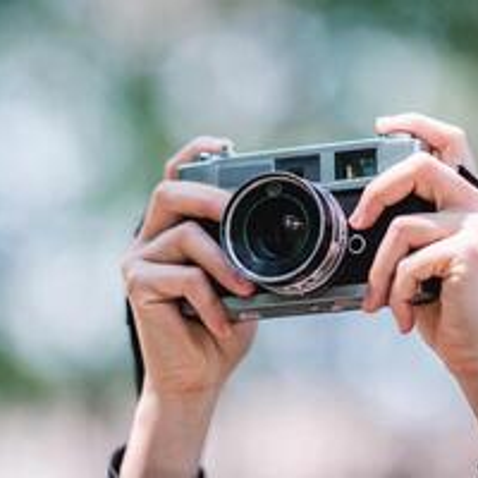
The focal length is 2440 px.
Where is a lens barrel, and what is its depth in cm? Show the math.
Position in the image: (285, 233)
Endpoints: (233, 197), (335, 268)
Apparent span = sqrt((335 - 233)^2 + (268 - 197)^2) = 124 px
Real span: about 6.4 cm
Depth = focal length * real span / apparent span = 2440 * 6.4 / 124 = 125.9 cm
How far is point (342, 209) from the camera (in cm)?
125.3
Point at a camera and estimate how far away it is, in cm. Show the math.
Position in the image: (302, 223)
Endpoints: (225, 252), (426, 149)
Apparent span = sqrt((426 - 225)^2 + (252 - 149)^2) = 226 px
Real span: about 11.6 cm
Depth = focal length * real span / apparent span = 2440 * 11.6 / 226 = 125.2 cm
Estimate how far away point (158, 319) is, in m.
1.309
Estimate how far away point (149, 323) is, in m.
1.313
